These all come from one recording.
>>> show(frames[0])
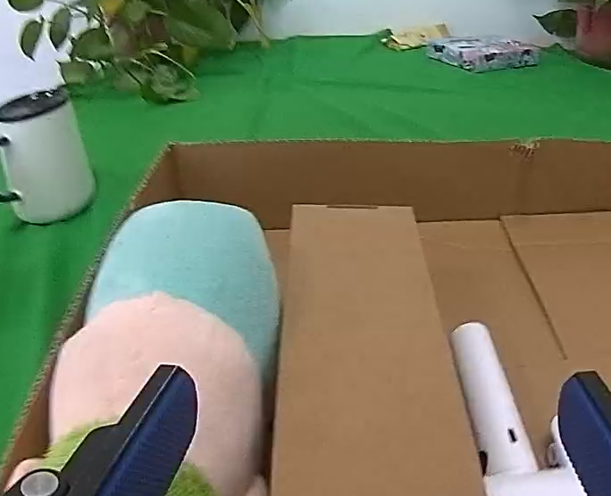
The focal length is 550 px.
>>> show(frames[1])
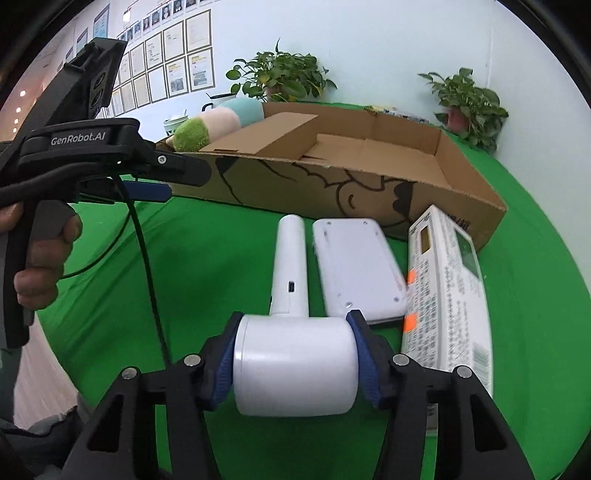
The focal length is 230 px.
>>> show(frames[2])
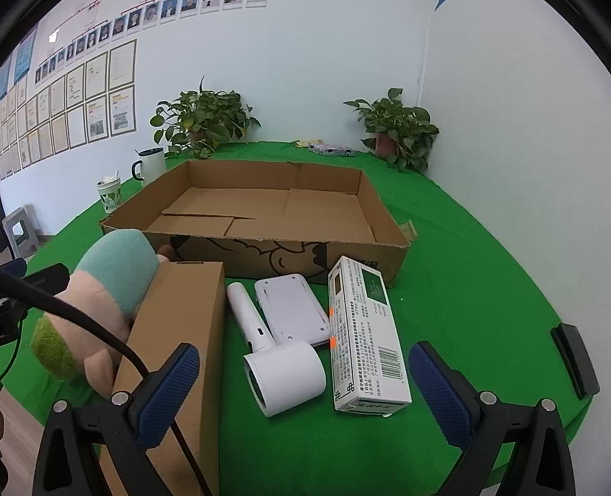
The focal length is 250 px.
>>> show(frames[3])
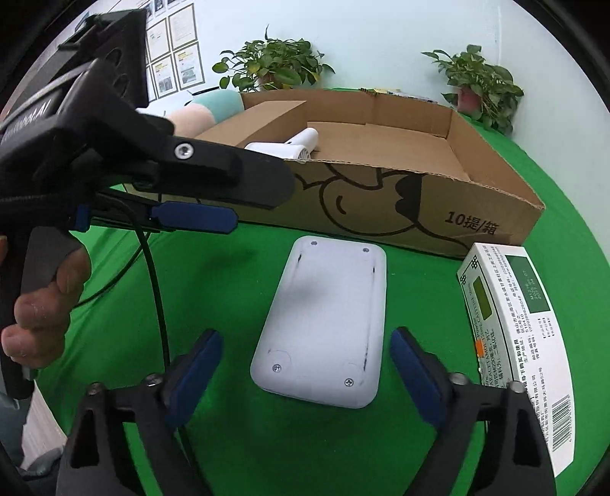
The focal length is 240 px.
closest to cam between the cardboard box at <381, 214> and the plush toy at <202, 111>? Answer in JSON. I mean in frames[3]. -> {"value": "cardboard box"}
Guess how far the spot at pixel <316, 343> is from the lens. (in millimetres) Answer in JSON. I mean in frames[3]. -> {"value_mm": 121}
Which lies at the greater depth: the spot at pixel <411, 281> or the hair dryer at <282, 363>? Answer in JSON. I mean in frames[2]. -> {"value": "spot at pixel <411, 281>"}
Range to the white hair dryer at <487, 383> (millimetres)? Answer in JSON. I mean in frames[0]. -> {"value_mm": 266}
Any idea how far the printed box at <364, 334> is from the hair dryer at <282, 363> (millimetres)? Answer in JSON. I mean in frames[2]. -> {"value_mm": 88}
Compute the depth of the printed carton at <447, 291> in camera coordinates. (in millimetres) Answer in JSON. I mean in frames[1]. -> {"value_mm": 114}
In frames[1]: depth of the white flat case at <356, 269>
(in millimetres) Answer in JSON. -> {"value_mm": 169}
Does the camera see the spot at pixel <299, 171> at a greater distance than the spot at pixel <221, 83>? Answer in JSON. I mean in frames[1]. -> {"value": false}
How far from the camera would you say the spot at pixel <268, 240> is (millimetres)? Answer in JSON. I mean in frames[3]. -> {"value_mm": 204}
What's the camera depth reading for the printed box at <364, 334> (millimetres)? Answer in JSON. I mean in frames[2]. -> {"value_mm": 232}
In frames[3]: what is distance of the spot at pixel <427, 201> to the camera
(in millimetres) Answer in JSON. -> {"value_mm": 144}
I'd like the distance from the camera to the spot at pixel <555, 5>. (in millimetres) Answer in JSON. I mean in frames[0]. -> {"value_mm": 1086}
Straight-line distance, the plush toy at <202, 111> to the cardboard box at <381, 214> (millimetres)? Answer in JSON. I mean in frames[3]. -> {"value_mm": 284}
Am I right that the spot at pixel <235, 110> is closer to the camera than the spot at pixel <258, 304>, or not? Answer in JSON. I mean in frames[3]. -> {"value": false}
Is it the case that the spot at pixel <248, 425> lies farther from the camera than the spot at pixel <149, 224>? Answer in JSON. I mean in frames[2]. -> {"value": false}
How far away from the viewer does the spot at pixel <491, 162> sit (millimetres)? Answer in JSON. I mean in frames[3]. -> {"value_mm": 187}
